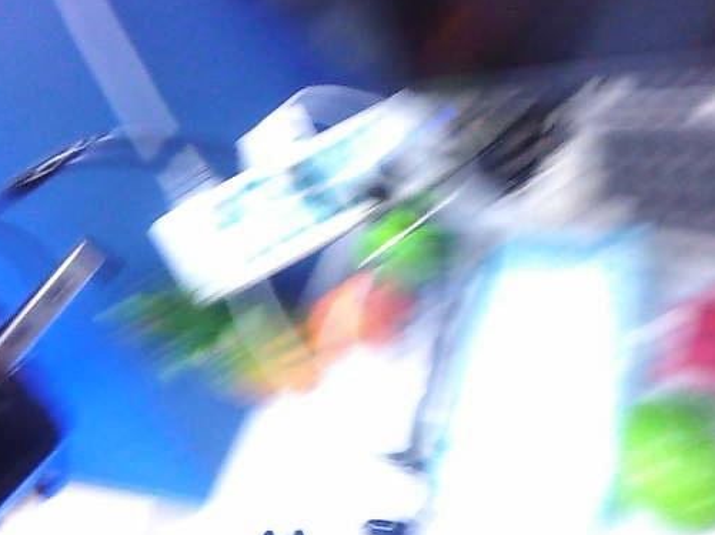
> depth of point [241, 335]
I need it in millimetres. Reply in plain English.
About 626 millimeters.
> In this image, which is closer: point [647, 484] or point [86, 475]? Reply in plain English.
Going with point [647, 484].
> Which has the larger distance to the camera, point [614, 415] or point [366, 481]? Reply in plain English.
Point [366, 481] is deeper.
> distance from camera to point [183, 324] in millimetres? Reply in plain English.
Roughly 595 millimeters from the viewpoint.
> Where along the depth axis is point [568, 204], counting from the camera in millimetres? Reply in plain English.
523 millimeters, roughly.
